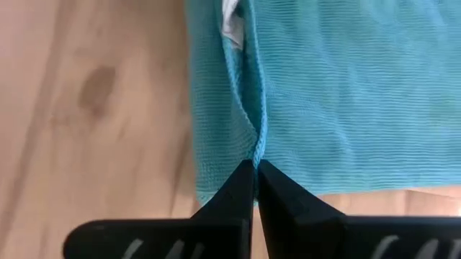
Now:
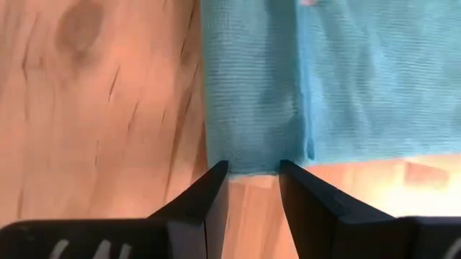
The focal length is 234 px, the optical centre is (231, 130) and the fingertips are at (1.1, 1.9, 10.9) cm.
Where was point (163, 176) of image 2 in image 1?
[166, 209]
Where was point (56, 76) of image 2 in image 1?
[78, 129]
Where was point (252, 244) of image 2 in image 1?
out of view
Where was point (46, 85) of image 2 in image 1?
[70, 137]
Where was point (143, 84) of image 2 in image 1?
[147, 132]
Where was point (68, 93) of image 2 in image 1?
[86, 141]
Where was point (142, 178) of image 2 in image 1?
[148, 211]
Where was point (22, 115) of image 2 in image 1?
[50, 160]
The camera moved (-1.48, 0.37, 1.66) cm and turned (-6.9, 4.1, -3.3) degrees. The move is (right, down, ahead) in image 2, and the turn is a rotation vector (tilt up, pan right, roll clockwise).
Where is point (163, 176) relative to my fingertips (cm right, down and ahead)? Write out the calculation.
Match in image 1: (166, 209)
Lens distortion: small
Corrected for the turn = (166, 209) rotated by (6.9, -4.1, 3.3) degrees = (146, 176)
Shift in x = 146 − 163 = -17 px
Pixels from centre = 146 − 231 = -85 px
Depth = (focal length × move right − pixels from centre × move ahead) ÷ shift = (234 × (-1.48) − (-85) × 1.66) ÷ (-17) = (-346.32 − (-141.1)) ÷ (-17) = -205.22 ÷ (-17) = 12.1 cm
Right of the camera = (x − centre x) × depth ÷ focal length = (163 − 231) × 12.1 ÷ 234 = -3.5 cm
Down from the camera = (y − centre y) × depth ÷ focal length = (176 − 130) × 12.1 ÷ 234 = 2.4 cm
Offset = (right, down, depth) − fingertips = (-3.5, 2.4, 12.1) − (1.1, 1.9, 10.9) = (-4.6, 0.5, 1.2) cm
Between the fingers? maybe
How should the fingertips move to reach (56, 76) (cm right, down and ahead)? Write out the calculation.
Match in image 1: (78, 129)
Lens distortion: small
Corrected for the turn = (78, 129) rotated by (6.9, -4.1, 3.3) degrees = (52, 90)
Shift in y = 90 − 76 = 14 px
Pixels from centre = 90 − 130 = -40 px
Depth = (focal length × move down − pixels from centre × move ahead) ÷ shift = (234 × 0.37 − (-40) × 1.66) ÷ 14 = (86.58 − (-66.4)) ÷ 14 = 152.98 ÷ 14 = 10.9 cm
Right of the camera = (x − centre x) × depth ÷ focal length = (56 − 231) × 10.9 ÷ 234 = -8.2 cm
Down from the camera = (y − centre y) × depth ÷ focal length = (76 − 130) × 10.9 ÷ 234 = -2.5 cm
Offset = (right, down, depth) − fingertips = (-8.2, -2.5, 10.9) − (1.1, 1.9, 10.9) = (-9.3, -4.4, 0.0) cm
Between the fingers? no
